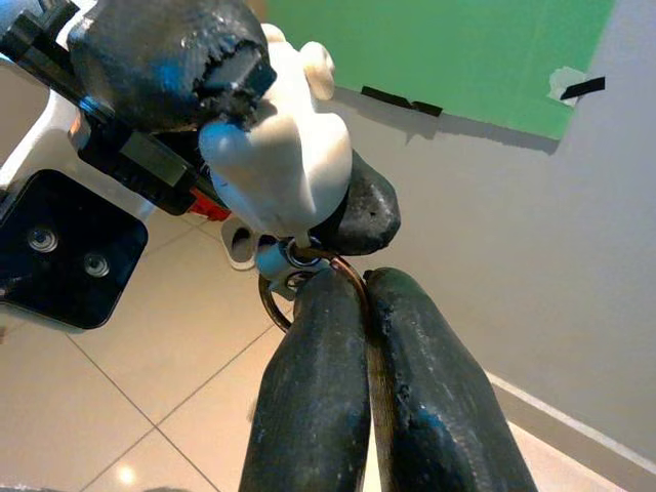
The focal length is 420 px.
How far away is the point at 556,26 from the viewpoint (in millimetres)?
546

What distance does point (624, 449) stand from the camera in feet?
2.58

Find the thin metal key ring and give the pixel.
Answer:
(275, 309)

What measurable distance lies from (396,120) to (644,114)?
37.4 cm

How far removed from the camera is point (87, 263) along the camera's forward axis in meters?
0.14

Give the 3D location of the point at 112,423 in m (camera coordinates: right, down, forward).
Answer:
(-0.470, 0.400, 0.907)

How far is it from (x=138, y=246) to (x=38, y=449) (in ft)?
3.24

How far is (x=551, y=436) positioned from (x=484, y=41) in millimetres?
772

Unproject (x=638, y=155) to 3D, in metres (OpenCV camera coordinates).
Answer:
(0.423, -0.117, 0.560)

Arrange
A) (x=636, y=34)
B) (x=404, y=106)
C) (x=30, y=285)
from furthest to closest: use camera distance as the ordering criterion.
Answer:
(x=404, y=106)
(x=636, y=34)
(x=30, y=285)

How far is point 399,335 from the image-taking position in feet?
0.23

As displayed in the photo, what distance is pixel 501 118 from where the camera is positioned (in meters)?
0.65

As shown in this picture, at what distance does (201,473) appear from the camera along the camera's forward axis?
838 millimetres

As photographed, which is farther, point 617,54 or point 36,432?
point 36,432

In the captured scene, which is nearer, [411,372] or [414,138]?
[411,372]

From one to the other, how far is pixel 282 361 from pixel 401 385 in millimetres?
19

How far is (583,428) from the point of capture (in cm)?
81.5

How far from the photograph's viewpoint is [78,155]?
0.433 feet
